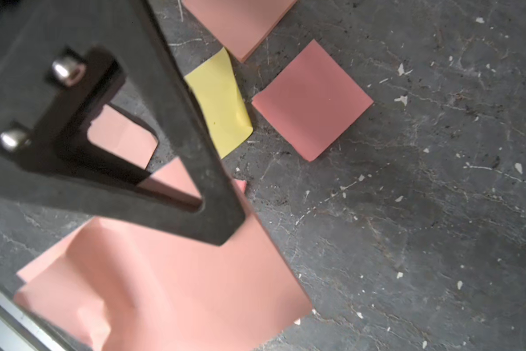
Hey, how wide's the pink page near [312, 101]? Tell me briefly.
My estimate is 7.6 cm.
